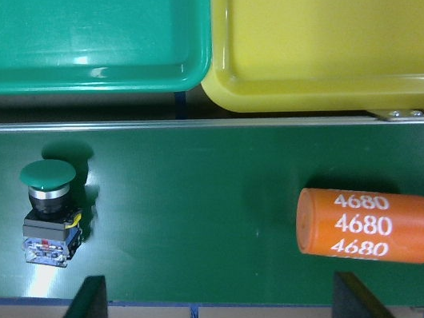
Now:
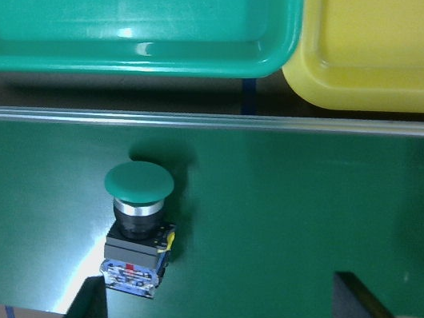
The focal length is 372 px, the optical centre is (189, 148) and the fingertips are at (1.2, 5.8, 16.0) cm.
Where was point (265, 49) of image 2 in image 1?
[186, 69]
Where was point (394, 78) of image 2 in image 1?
[284, 87]
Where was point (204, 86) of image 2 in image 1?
[145, 101]
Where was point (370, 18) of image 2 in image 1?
[265, 43]
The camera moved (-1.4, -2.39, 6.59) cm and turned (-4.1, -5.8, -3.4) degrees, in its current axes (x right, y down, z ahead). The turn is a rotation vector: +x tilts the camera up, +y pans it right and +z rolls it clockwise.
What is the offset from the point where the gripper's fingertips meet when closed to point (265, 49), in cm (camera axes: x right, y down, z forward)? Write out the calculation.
Match in image 1: (186, 69)
Lens distortion: small
With the camera's turn undone = (186, 69) rotated by (4.1, 5.8, 3.4) degrees = (230, 41)
Shift in x = 230 − 265 = -35 px
Pixels from centre = 230 − 189 = 41 px
Depth = (focal length × move right − pixels from centre × move ahead) / shift = (372 × (-1.4) − 41 × 6.59) / (-35) = (-520.8 − 270.19) / (-35) = -790.99 / (-35) = 22.6 cm
Right of the camera = (x − centre x) × depth / focal length = (265 − 189) × 22.6 / 372 = 4.6 cm
Down from the camera = (y − centre y) × depth / focal length = (49 − 148) × 22.6 / 372 = -6.0 cm
From the fingertips = (right, down, depth) − fingertips = (4.6, -6.0, 22.6) − (1.2, 5.8, 16.0) = (3.4, -11.8, 6.6) cm
If I closed now, would that point be between the fingertips? no
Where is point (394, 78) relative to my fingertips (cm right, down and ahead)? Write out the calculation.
Match in image 1: (284, 87)
Lens distortion: small
With the camera's turn undone = (284, 87) rotated by (4.1, 5.8, 3.4) degrees = (331, 64)
Shift in x = 331 − 394 = -63 px
Pixels from centre = 331 − 189 = 142 px
Depth = (focal length × move right − pixels from centre × move ahead) / shift = (372 × (-1.4) − 142 × 6.59) / (-63) = (-520.8 − 935.78) / (-63) = -1456.58 / (-63) = 23.1 cm
Right of the camera = (x − centre x) × depth / focal length = (394 − 189) × 23.1 / 372 = 12.7 cm
Down from the camera = (y − centre y) × depth / focal length = (78 − 148) × 23.1 / 372 = -4.3 cm
From the fingertips = (right, down, depth) − fingertips = (12.7, -4.3, 23.1) − (1.2, 5.8, 16.0) = (11.5, -10.1, 7.1) cm
If I closed now, would that point be between the fingertips? no
